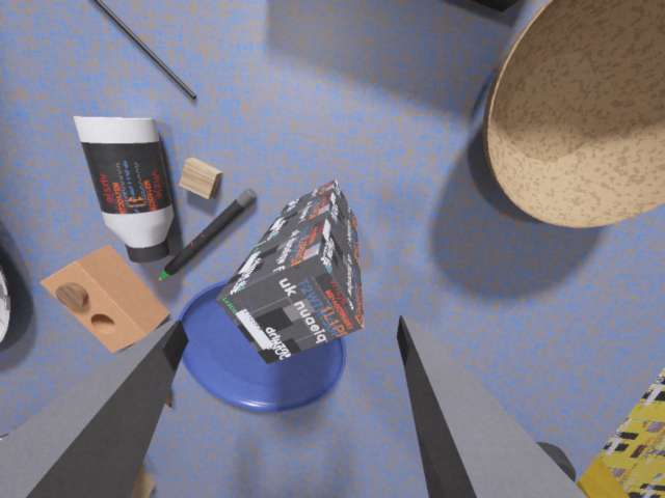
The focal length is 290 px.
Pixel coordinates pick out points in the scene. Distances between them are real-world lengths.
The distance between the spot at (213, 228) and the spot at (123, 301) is 10.9 centimetres.
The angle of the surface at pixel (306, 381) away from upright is 80°.
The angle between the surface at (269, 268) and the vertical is 1°.
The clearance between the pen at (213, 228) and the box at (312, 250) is 2.5 centimetres.
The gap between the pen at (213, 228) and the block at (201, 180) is 1.4 centimetres.
